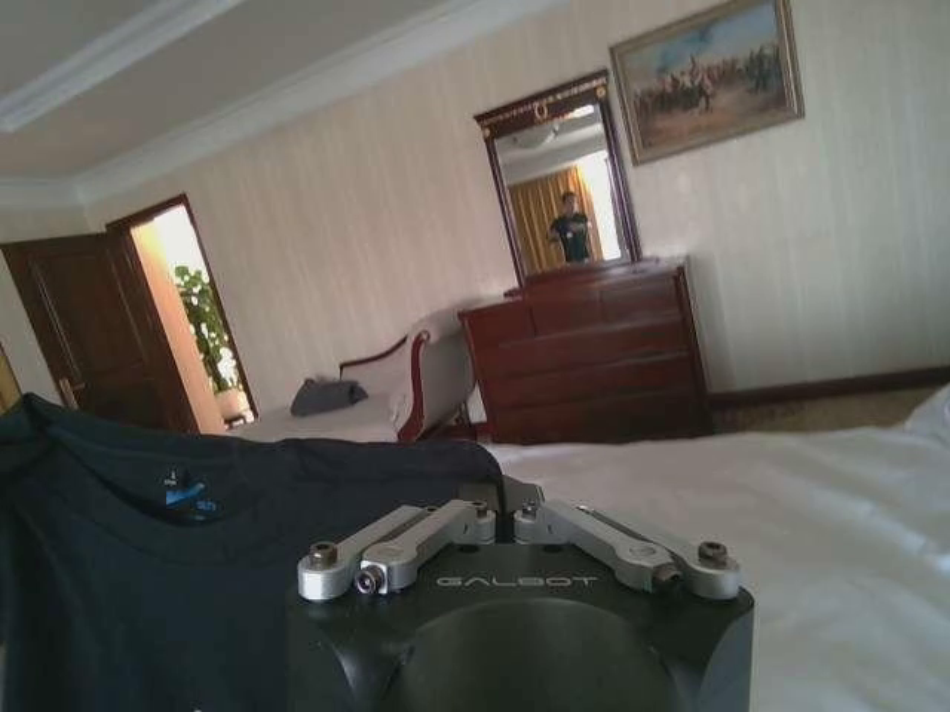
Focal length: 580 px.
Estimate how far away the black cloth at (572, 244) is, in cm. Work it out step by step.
Physical span ≈ 24.4 cm
Opposite edges: (569, 216), (574, 261)
Span in the image = √((574 - 569)² + (261 - 216)²) = 45 px
Depth = focal length × physical span / span in the image = 580 × 24.4 / 45 = 314.5 cm
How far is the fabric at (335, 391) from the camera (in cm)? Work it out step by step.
Physical span ≈ 45.0 cm
Opposite edges: (294, 399), (361, 387)
Span in the image = √((361 - 294)² + (399 - 387)²) = 68 px
Depth = focal length × physical span / span in the image = 580 × 45.0 / 68 = 383.8 cm
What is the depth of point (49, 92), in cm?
310.9
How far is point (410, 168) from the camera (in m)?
3.514
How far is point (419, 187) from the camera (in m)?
3.522
